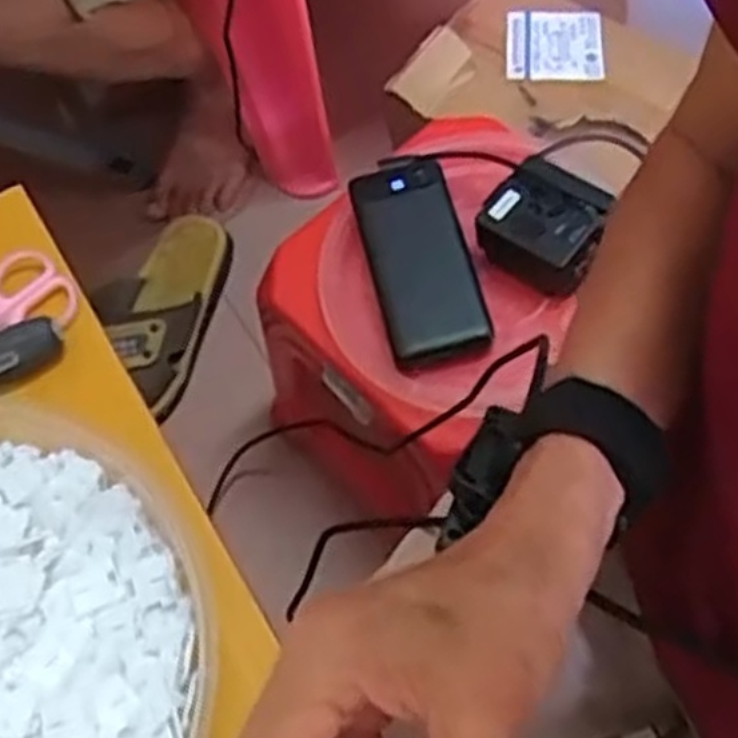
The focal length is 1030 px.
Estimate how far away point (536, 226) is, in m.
0.729
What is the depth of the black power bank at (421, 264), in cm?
75.3
